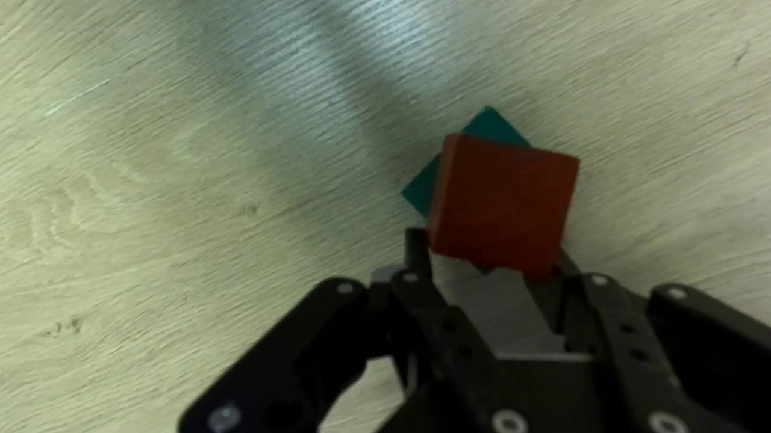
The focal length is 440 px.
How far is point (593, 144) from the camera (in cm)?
21.9
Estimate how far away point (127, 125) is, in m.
0.239
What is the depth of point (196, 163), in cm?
23.8
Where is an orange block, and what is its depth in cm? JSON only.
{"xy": [504, 184], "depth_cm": 15.3}
